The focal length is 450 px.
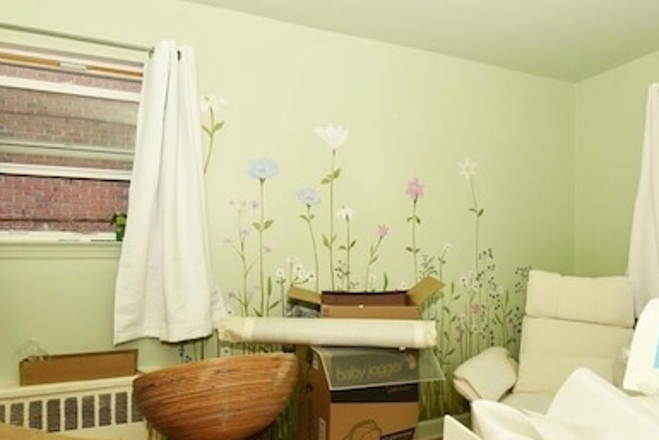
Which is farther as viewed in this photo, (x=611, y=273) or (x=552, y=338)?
(x=611, y=273)

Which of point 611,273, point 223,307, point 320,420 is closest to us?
point 320,420

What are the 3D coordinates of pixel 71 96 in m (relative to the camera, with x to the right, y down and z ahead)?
(-1.19, -0.57, 2.34)

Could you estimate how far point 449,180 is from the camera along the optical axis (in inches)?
109

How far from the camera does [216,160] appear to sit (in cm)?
239

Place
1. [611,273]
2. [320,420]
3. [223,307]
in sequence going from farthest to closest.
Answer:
[611,273], [223,307], [320,420]

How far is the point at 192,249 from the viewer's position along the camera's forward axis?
216cm

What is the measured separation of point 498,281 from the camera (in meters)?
2.85

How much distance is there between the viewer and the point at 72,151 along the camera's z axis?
7.66 ft

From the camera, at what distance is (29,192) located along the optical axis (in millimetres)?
2285

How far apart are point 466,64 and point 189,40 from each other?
1.64 m

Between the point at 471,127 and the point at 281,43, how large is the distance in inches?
49.8

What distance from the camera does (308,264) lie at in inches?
98.9

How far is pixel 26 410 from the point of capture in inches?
74.6

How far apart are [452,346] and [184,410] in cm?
172

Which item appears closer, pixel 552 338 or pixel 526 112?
pixel 552 338

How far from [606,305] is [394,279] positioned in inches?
47.1

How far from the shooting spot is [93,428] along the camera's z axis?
1.93m

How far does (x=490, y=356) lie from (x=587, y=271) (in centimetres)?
126

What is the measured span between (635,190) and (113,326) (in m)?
3.03

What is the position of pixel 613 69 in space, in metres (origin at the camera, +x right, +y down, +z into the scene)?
(1.91, -1.01, 2.80)

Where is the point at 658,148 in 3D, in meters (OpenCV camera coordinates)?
(1.87, -0.41, 2.31)
